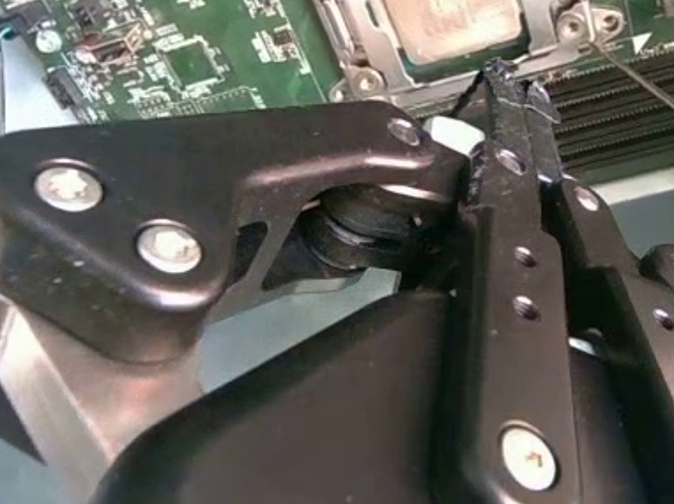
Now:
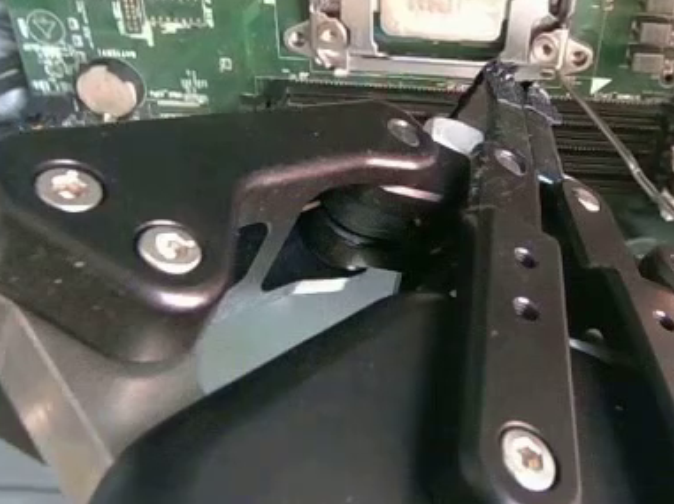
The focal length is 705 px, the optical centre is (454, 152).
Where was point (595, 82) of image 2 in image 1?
[636, 40]
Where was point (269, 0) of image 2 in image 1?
[305, 70]
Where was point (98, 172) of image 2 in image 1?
on the gripper
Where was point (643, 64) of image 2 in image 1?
out of view
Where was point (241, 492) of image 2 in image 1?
on the gripper
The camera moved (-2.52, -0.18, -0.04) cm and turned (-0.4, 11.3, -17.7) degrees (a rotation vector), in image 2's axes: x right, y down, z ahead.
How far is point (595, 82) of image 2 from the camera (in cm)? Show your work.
Match in image 1: (636, 40)
Lens distortion: small
Without the rotation = (636, 40) rotated by (0.4, -11.3, 17.7) degrees = (520, 77)
Disparity in x = 520 - 595 = -75 px
Pixels from centre = 520 - 454 = 66 px
Depth = (focal length * move right - pixels from centre * move ahead) / disparity = (705 * (-2.52) - 66 * (-0.04)) / (-75) = (-1776.6 - (-2.64)) / (-75) = -1773.96 / (-75) = 23.7 cm
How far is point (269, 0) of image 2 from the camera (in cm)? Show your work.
Match in image 1: (305, 70)
Lens distortion: small
Without the rotation = (305, 70) rotated by (0.4, -11.3, 17.7) degrees = (189, -6)
Disparity in x = 189 - 269 = -80 px
Pixels from centre = 189 - 454 = -265 px
Depth = (focal length * move right - pixels from centre * move ahead) / disparity = (705 * (-2.52) - (-265) * (-0.04)) / (-80) = (-1776.6 - 10.6) / (-80) = -1787.2 / (-80) = 22.3 cm
